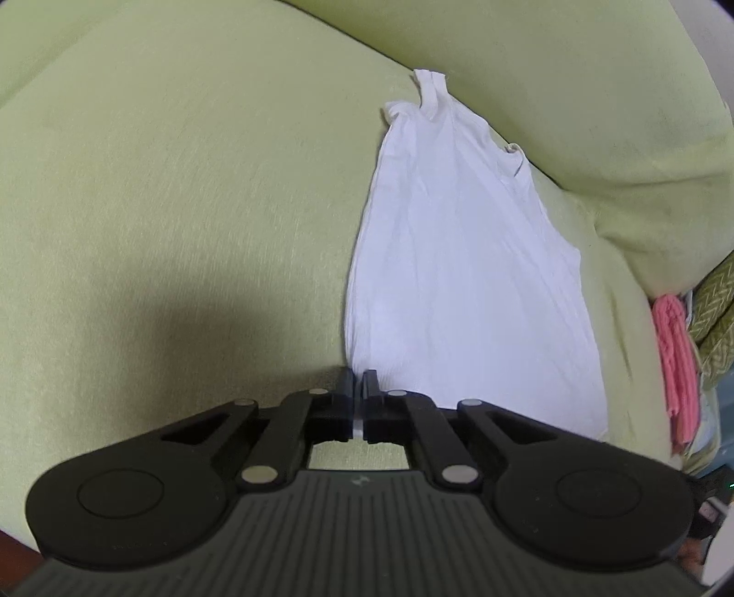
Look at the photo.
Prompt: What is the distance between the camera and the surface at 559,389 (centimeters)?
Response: 28.3 centimeters.

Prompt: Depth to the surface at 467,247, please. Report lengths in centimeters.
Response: 28.1 centimeters.

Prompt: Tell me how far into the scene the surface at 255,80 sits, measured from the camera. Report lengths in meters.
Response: 0.243 meters.

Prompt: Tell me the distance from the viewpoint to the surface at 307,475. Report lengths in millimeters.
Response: 60 millimeters.

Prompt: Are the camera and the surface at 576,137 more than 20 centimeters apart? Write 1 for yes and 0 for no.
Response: 1

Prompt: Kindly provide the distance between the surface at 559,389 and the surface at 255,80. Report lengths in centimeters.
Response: 40.0 centimeters.

